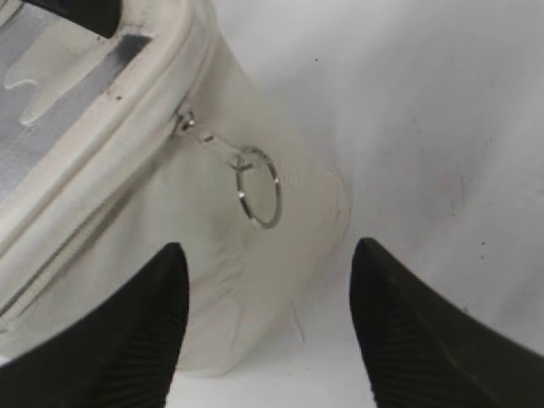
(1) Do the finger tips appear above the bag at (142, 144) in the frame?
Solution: no
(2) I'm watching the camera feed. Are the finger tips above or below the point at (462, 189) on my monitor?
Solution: below
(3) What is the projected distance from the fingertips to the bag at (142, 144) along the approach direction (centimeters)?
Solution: 0.7cm
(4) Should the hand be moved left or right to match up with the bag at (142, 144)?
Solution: left
